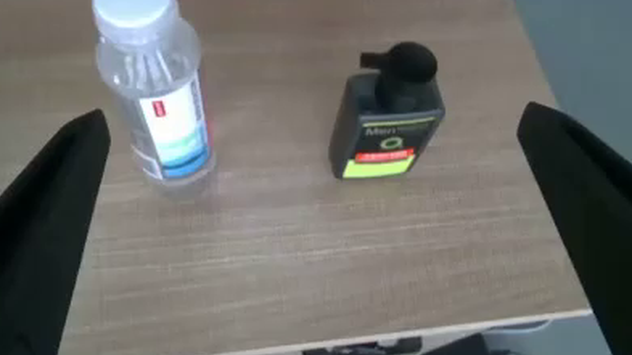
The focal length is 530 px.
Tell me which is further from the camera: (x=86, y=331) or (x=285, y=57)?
(x=285, y=57)

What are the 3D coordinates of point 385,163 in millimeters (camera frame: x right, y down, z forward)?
(54, -12, 426)

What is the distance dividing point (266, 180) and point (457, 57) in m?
0.23

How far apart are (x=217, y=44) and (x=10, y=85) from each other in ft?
0.62

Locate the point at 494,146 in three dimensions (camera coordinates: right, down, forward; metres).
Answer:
(0.158, -0.028, 0.486)

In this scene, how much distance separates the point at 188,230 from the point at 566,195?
13.42 inches

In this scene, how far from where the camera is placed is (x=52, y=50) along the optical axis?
0.46 metres

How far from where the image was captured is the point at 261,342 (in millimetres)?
389

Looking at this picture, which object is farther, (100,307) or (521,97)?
(521,97)

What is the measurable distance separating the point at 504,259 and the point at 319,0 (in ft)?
0.98

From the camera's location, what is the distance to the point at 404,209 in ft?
1.47

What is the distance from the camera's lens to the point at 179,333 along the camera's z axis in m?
0.38

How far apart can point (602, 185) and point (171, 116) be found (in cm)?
24.3

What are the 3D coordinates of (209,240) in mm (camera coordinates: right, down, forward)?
(-84, 49, 412)

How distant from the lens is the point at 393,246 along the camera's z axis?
433 millimetres

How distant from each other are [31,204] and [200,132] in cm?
25.7

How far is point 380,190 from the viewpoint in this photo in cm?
45.3

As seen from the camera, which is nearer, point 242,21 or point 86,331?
point 86,331

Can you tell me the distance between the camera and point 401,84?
34.8 centimetres

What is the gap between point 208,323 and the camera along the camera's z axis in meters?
0.39

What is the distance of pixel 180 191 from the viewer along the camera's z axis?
403 mm
